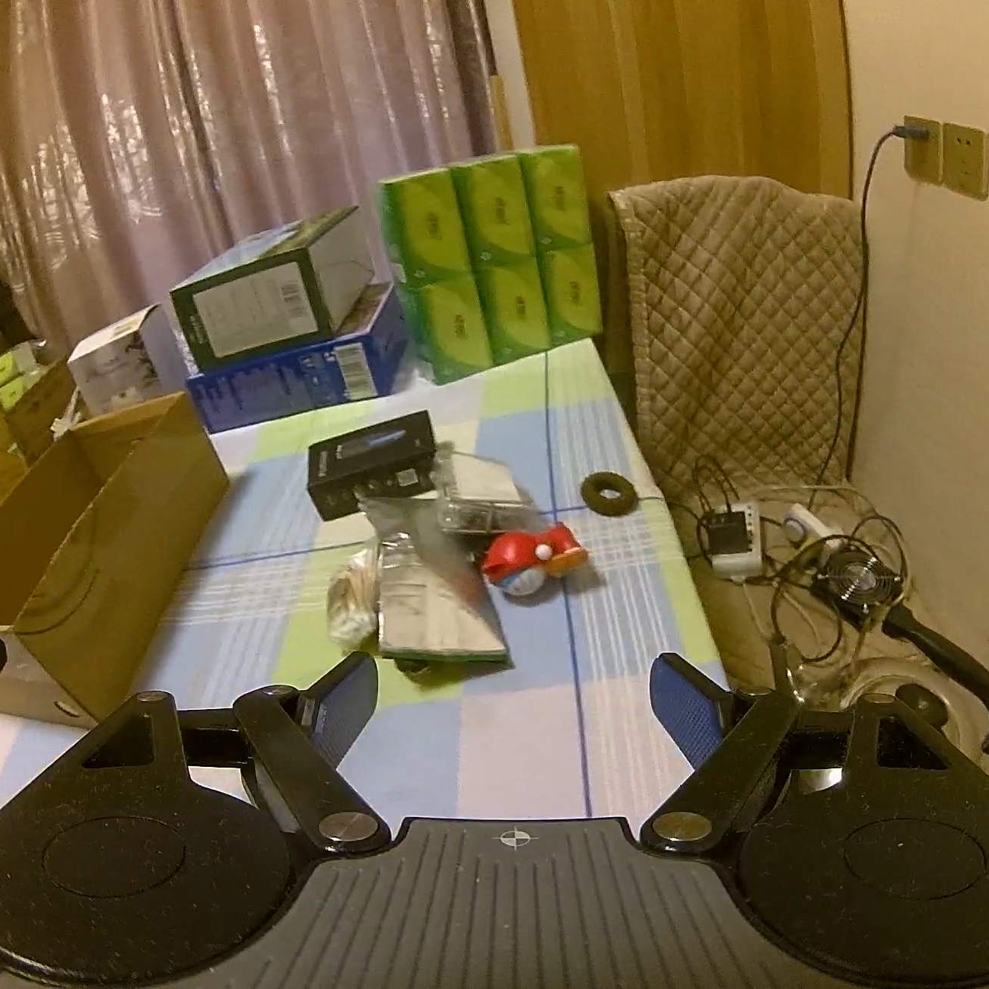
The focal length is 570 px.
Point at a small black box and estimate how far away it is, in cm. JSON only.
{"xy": [386, 458], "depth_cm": 51.2}
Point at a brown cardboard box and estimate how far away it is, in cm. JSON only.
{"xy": [74, 568], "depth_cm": 35.1}
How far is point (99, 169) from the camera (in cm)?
116.5
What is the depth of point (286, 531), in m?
0.527
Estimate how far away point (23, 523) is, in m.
0.467
